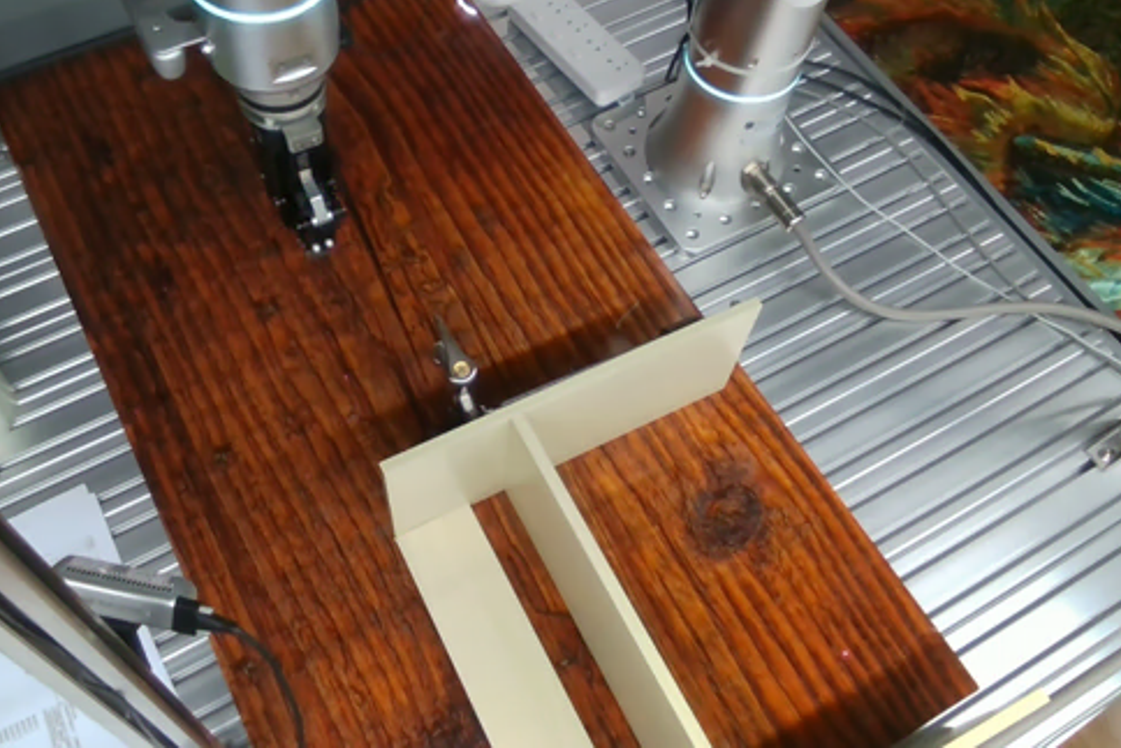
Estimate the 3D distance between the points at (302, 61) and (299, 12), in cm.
4.0
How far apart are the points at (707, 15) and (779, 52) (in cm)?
8.0
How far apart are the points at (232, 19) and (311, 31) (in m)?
0.05
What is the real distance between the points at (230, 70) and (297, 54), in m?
0.05
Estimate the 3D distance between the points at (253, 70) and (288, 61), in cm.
2.6
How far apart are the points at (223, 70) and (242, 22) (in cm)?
5.3
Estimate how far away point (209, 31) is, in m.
0.74
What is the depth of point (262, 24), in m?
0.71
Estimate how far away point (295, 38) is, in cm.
73.2
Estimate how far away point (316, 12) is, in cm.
73.0
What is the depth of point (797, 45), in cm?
105.5
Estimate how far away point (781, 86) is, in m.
1.10
